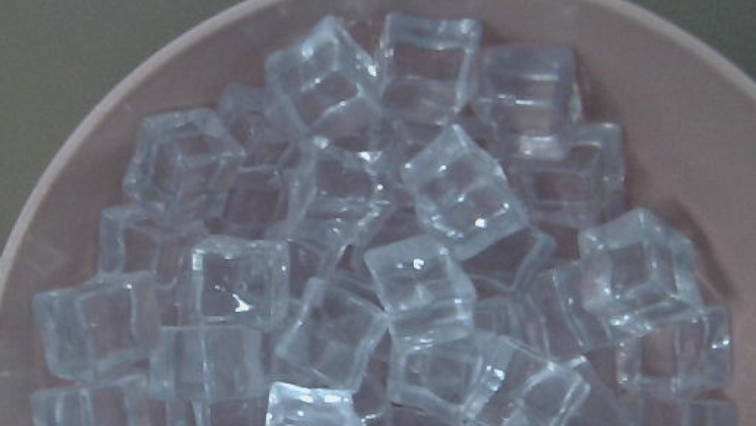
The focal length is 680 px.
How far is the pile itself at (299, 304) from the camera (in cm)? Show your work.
True size ≈ 16.5 cm
Edges: (34, 304), (705, 304)
Size in pixels = 705 - 34 = 671 px
Depth = focal length · true size / size in pixels = 680 · 16.5 / 671 = 16.7 cm
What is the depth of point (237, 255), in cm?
18.2
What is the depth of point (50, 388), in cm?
16.8
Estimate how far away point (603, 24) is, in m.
0.156
